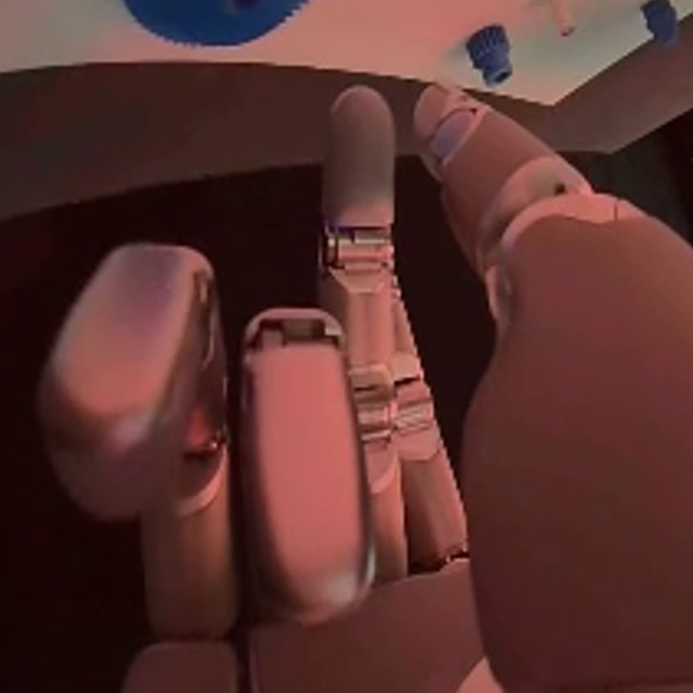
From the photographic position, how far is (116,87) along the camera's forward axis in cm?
15.6

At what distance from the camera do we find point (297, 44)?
16.7 cm

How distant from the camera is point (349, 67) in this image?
195 mm

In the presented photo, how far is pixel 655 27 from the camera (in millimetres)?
193

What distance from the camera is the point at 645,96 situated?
386 millimetres

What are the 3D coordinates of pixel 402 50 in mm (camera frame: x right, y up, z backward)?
(22, 114, -195)

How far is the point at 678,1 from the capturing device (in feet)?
0.641

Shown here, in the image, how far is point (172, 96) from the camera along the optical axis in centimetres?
17.8

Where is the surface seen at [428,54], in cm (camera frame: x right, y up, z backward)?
(3.7, 11.9, -20.4)

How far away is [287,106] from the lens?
22.2 cm

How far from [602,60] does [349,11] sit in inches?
8.92

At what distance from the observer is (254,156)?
0.259m

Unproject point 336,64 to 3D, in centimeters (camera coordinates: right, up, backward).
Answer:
(-0.9, 10.3, -19.0)
